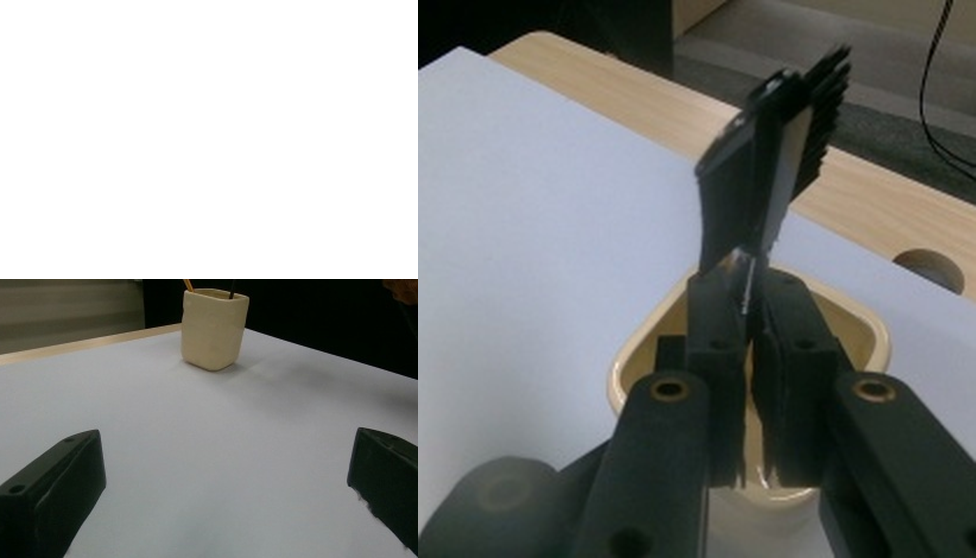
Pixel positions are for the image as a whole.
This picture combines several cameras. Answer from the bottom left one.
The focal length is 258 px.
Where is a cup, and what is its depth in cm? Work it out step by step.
Location: (213, 329)
Edges: (182, 324), (241, 335)
Size in pixels = sqrt((241 - 182)^2 + (335 - 324)^2) = 60 px
Actual size ≈ 9.5 cm
Depth = focal length * actual size / size in pixels = 258 * 9.5 / 60 = 40.9 cm
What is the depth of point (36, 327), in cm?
131.8
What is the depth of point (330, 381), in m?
0.44
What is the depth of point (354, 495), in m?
0.23
